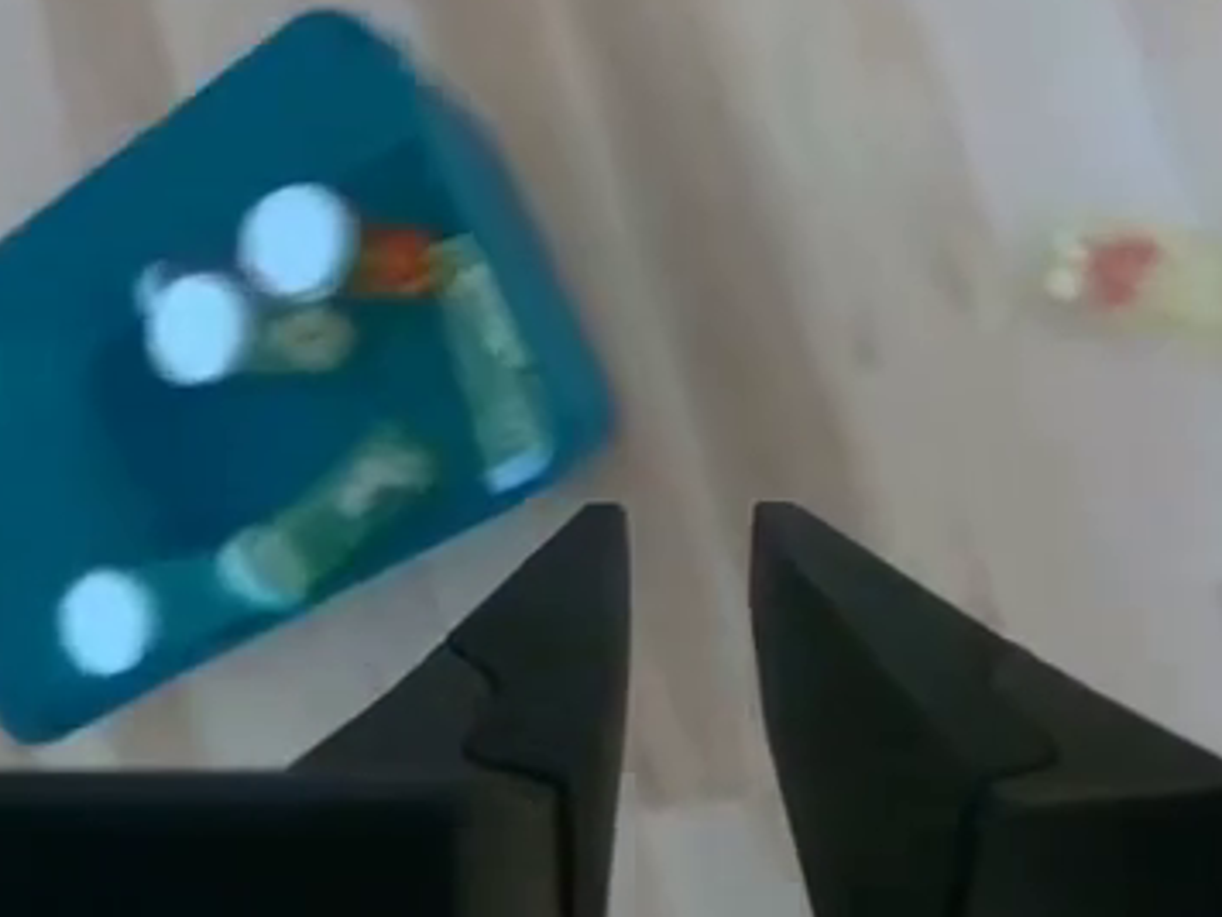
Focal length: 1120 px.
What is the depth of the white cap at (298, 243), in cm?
26.5
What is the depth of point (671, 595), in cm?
29.5
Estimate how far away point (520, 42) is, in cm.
31.3
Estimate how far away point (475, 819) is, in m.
0.038
